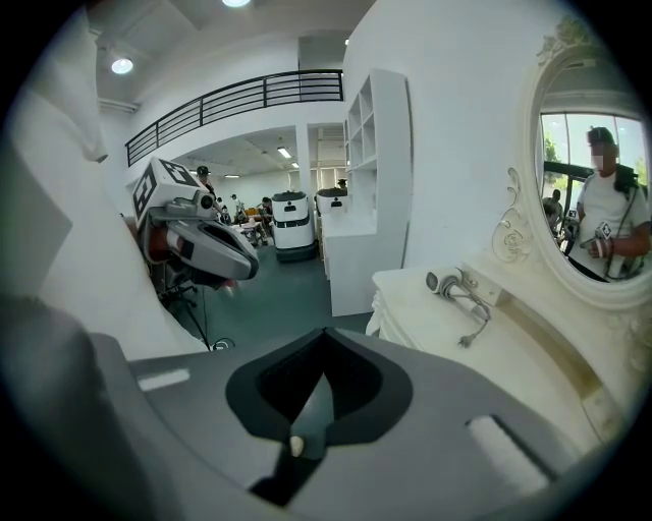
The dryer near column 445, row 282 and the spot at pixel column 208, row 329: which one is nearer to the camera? The dryer near column 445, row 282.
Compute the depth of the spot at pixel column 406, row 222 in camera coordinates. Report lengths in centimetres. Around 102.8 cm.
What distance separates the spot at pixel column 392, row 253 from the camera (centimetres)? Around 112.7 cm.
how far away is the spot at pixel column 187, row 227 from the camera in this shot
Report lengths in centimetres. Around 13.7 cm.
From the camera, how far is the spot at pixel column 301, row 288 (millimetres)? Around 1819 mm.
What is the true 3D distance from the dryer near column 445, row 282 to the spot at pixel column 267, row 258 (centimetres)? Around 268.9 cm.
